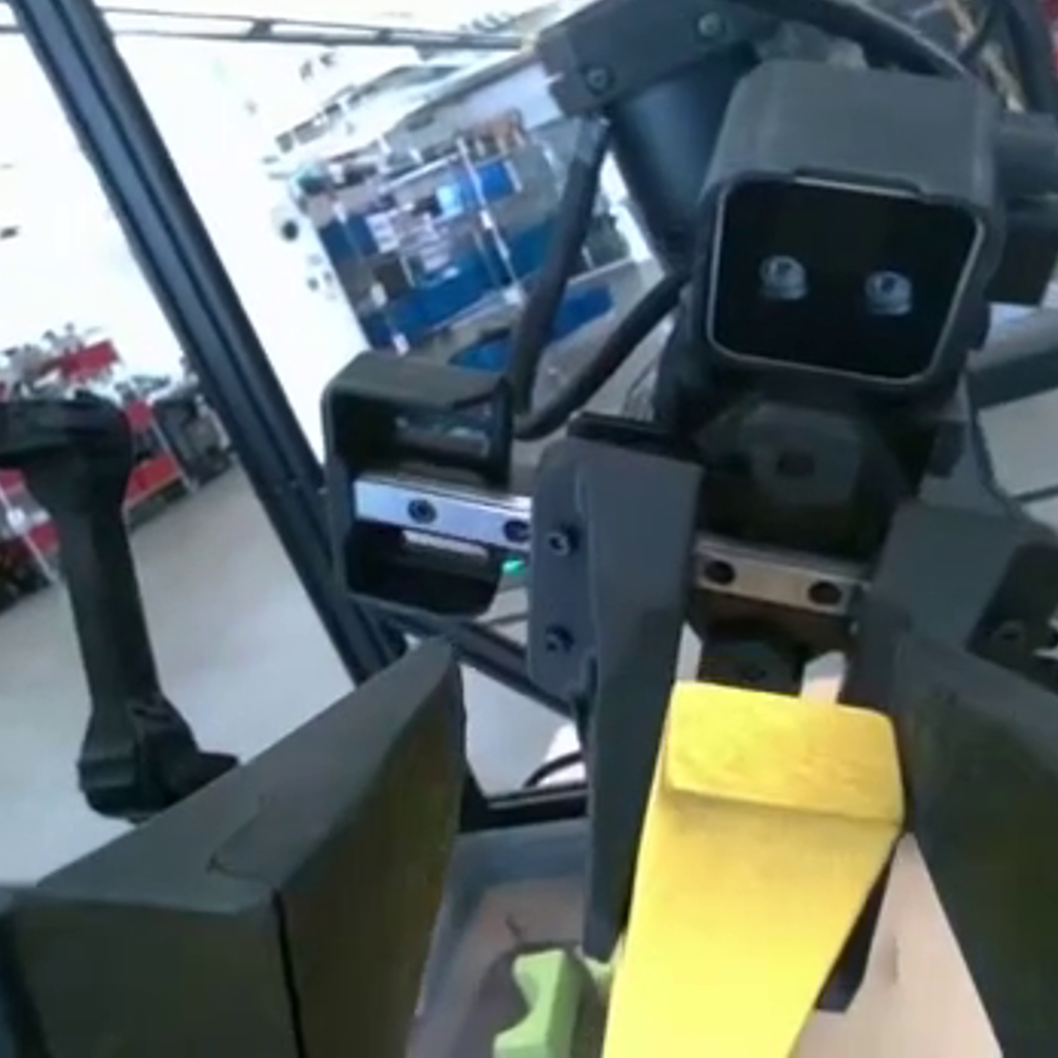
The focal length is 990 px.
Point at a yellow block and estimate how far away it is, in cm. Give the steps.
Pixel: (772, 800)
Opposite edges: (639, 864), (861, 906)
Apparent span = √((861 − 639)² + (906 − 864)²) = 226 px
Actual span ≈ 2.4 cm
Distance = focal length × actual span ÷ apparent span = 990 × 2.4 ÷ 226 = 10.5 cm
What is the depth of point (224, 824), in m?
0.07
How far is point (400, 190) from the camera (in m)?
4.90
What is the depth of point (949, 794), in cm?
9.0
